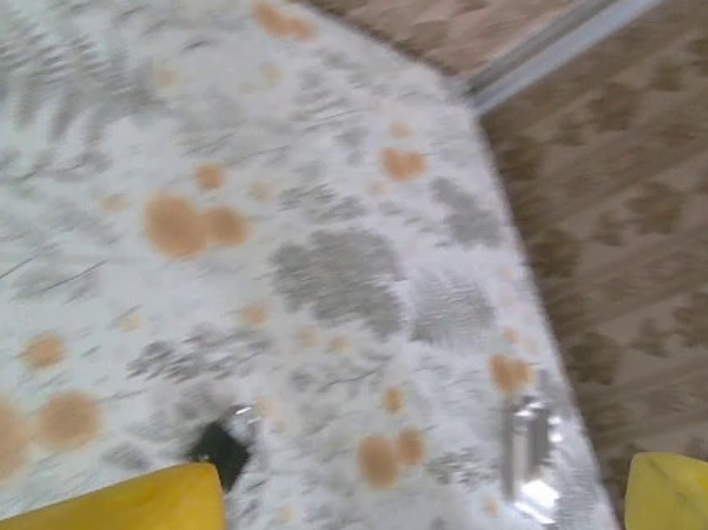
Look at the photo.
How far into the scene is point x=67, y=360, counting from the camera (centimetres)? Depth: 35.1 cm.
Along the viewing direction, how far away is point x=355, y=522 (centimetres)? The depth is 44.0 cm.
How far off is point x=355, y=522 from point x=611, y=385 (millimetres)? Around 441 mm.
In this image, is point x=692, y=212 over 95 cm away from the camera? no
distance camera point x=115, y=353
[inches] 14.6 in or so.
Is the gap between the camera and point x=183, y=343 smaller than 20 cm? no
